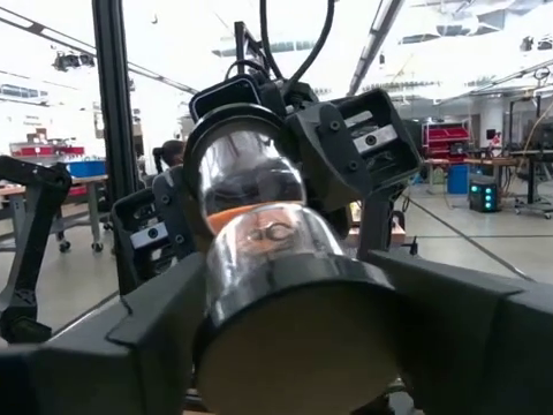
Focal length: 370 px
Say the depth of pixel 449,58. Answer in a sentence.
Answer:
The camera is 5170 millimeters from pixel 449,58.
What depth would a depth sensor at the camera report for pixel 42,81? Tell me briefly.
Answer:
Close to 4774 millimeters.
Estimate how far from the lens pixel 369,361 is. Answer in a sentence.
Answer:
The depth is 79 millimeters.
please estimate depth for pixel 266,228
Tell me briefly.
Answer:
Estimated at 87 millimeters.
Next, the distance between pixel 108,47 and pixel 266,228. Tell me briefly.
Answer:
roughly 546 millimeters
